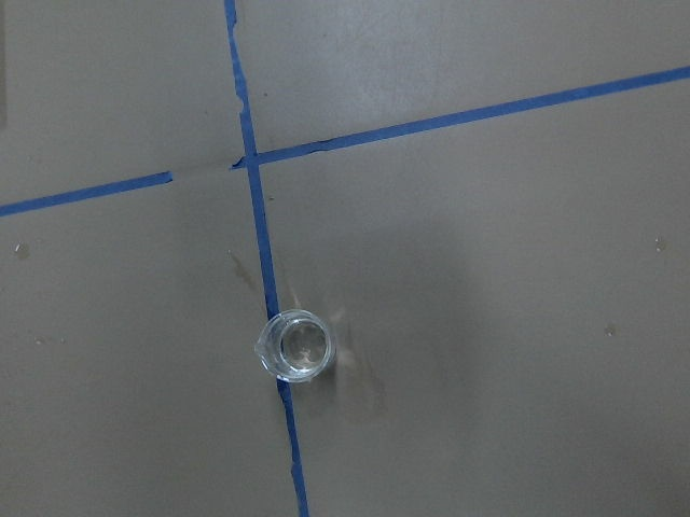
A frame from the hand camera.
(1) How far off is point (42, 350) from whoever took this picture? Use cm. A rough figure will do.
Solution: Looks like 42 cm.
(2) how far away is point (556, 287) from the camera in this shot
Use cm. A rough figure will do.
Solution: The camera is 39 cm from point (556, 287).
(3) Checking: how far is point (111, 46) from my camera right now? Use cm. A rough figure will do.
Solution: Point (111, 46) sits about 46 cm away.
